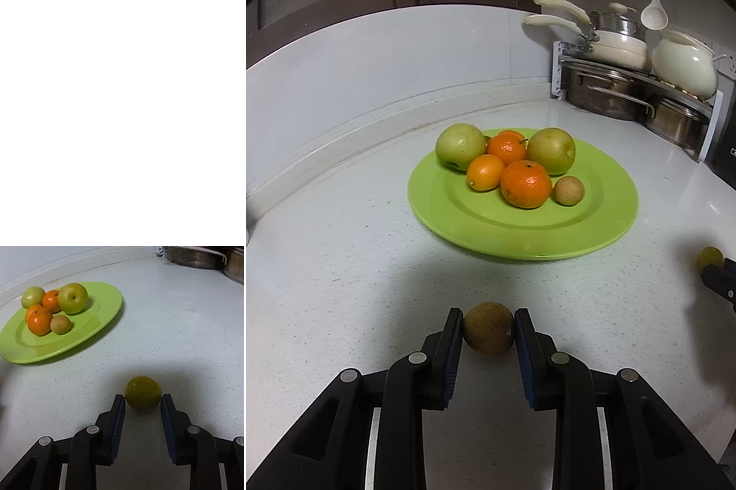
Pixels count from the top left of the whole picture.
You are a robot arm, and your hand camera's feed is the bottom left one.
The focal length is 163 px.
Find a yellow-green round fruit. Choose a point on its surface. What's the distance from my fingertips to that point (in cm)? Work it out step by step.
Where the fingertips would meet: at (143, 399), depth ≈ 12.9 cm
Yellow-green round fruit: at (142, 393), depth ≈ 11.6 cm
Ahead = object depth − fingertip depth = 11.6 − 12.9 = -1.3 cm
Right of the fingertips ≈ -0.1 cm
Down from the fingertips ≈ -0.9 cm
Total distance = √(ahead² + right² + down²) = √((-1.3)² + (-0.1)² + (-0.9)²) = 1.6 cm
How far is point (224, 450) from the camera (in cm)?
6.2
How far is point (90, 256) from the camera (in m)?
0.42
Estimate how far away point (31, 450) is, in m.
0.05
